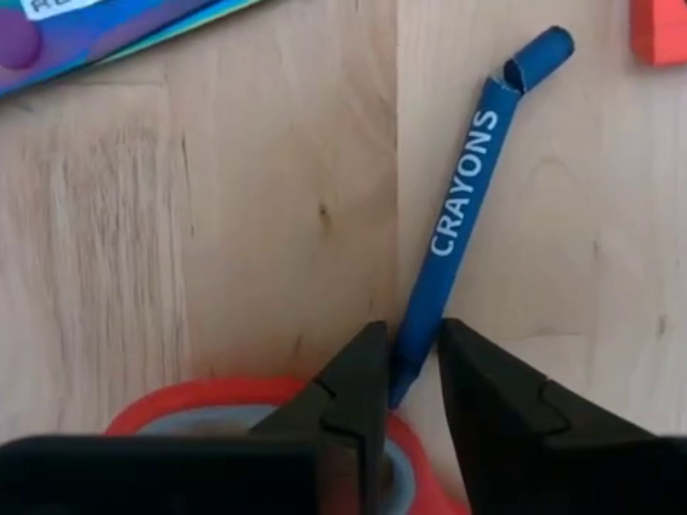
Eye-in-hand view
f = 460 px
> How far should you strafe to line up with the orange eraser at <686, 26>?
right by 1.9 inches
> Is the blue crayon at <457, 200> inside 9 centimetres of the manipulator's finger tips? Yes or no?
yes
